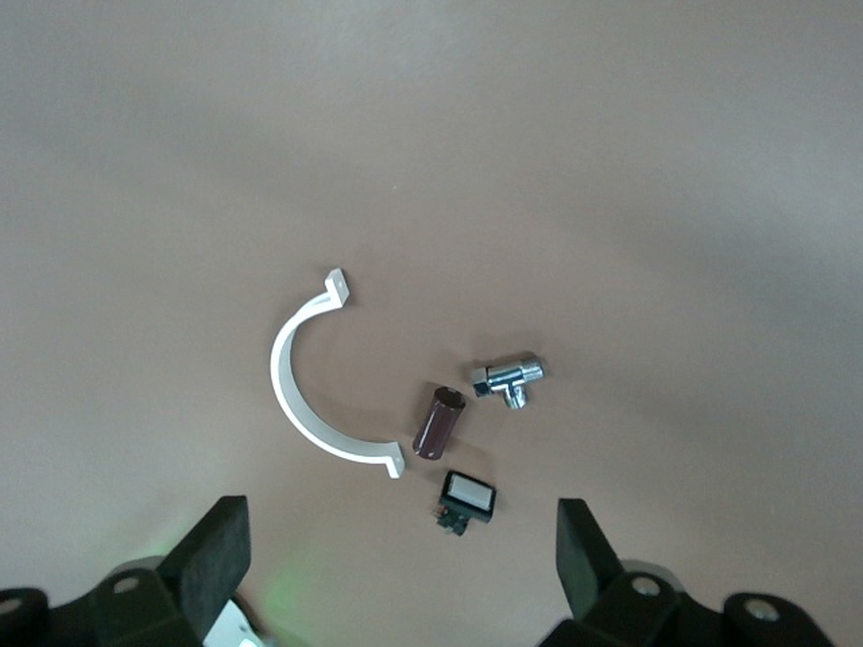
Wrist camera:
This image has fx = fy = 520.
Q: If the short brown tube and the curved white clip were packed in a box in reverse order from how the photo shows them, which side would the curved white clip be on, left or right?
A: right
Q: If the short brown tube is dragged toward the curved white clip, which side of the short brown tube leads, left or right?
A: left
